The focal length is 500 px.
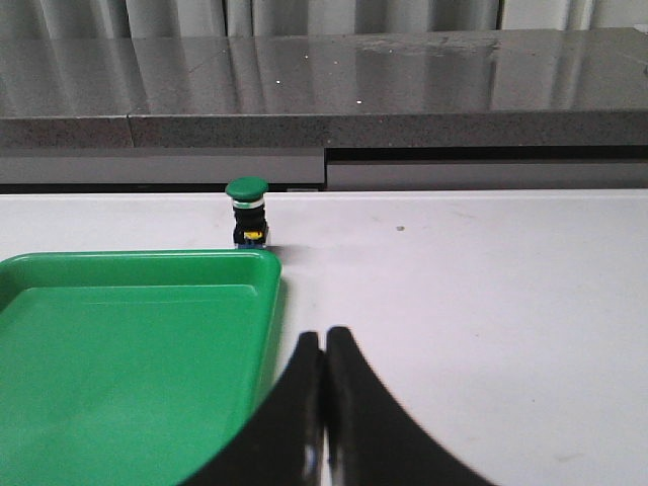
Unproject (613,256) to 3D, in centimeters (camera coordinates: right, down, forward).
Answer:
(27.1, 2.3, 46.6)

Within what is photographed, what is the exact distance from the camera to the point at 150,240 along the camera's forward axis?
1.701 feet

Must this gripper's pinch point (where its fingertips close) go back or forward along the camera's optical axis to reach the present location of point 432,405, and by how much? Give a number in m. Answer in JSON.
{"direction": "forward", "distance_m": 0.206}

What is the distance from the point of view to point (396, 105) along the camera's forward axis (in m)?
0.579

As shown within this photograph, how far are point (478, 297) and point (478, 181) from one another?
8.76 inches

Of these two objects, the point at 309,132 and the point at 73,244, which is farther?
the point at 309,132

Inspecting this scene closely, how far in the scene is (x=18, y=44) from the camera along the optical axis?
105.3cm

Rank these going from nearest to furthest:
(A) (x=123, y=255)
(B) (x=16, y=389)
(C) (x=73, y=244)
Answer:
(B) (x=16, y=389) < (A) (x=123, y=255) < (C) (x=73, y=244)

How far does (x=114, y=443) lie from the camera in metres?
0.303

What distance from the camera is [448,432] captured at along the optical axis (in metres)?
0.305

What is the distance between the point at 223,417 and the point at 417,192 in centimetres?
36.9

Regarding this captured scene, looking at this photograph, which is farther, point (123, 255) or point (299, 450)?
point (123, 255)

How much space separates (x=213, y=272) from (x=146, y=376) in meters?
0.114

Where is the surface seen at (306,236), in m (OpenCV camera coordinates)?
(-0.015, 0.005, 0.515)

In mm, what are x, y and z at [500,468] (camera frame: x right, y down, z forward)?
(101, 133, 283)

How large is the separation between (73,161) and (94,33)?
70.0cm

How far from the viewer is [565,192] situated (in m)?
0.581

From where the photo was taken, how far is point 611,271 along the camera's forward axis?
445 mm

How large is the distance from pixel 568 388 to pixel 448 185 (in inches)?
12.45

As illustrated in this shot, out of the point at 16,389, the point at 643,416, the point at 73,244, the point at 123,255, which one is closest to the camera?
the point at 643,416

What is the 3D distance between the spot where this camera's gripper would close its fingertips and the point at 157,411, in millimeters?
248

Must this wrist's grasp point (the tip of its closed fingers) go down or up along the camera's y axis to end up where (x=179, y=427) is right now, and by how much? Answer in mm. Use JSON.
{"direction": "down", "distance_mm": 90}

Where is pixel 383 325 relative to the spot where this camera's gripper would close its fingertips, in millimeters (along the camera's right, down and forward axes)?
(46, 42, 274)

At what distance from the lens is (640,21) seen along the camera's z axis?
1.058 metres

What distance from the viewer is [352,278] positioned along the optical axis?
44.6 cm

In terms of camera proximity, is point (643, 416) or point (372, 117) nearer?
point (643, 416)

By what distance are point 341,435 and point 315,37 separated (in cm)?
105.7
